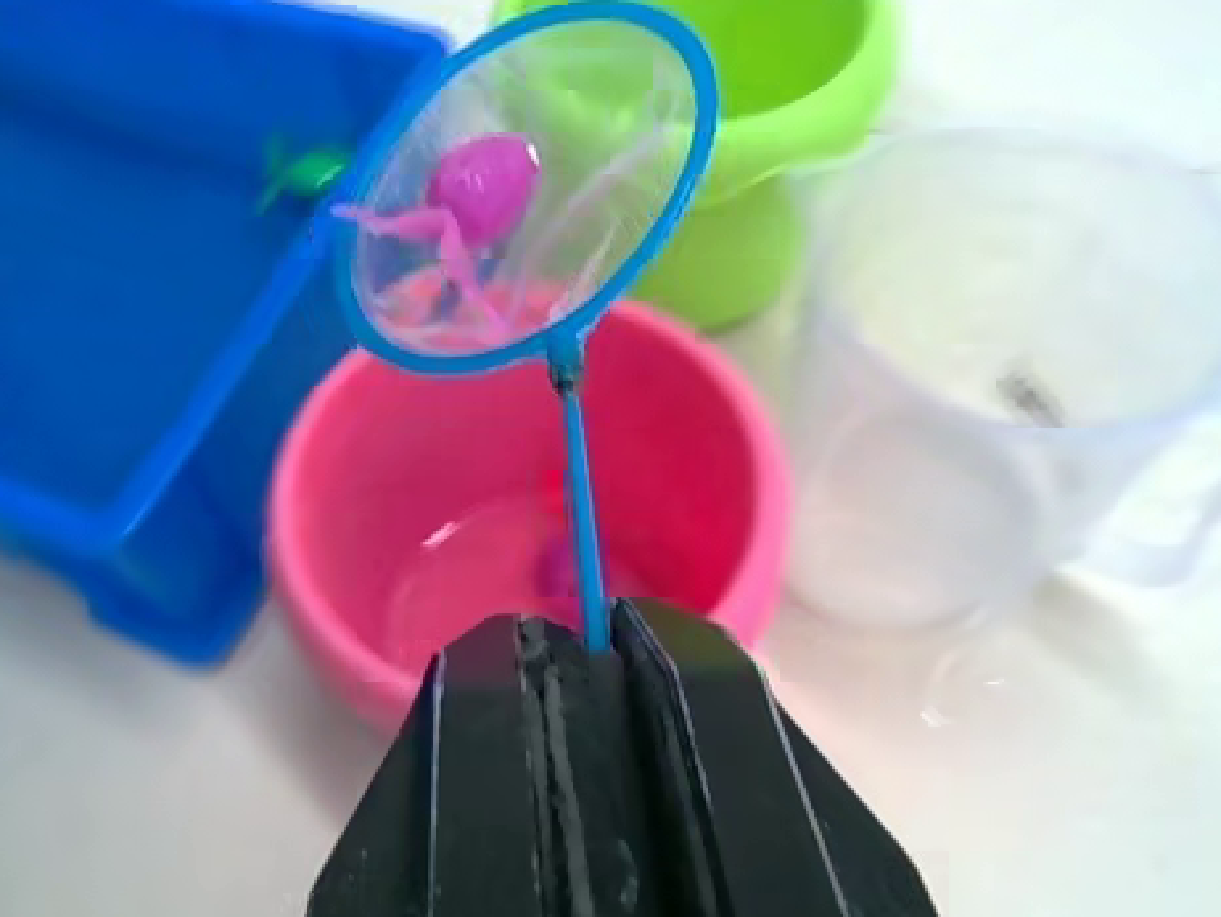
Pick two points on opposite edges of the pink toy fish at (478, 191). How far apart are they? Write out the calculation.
True size ≈ 2.5 cm
Edges: (437, 248), (520, 135)
Apparent size = √((520 − 437)² + (248 − 135)²) = 140 px
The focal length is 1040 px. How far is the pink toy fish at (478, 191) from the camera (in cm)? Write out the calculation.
Distance = focal length × true size ÷ apparent size = 1040 × 2.5 ÷ 140 = 18.6 cm
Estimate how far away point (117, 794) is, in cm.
28.2
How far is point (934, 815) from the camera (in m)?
0.261
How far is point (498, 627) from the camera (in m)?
0.079
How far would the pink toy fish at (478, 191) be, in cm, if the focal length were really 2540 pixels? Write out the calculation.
Distance = focal length × true size ÷ apparent size = 2540 × 2.5 ÷ 140 = 45.4 cm
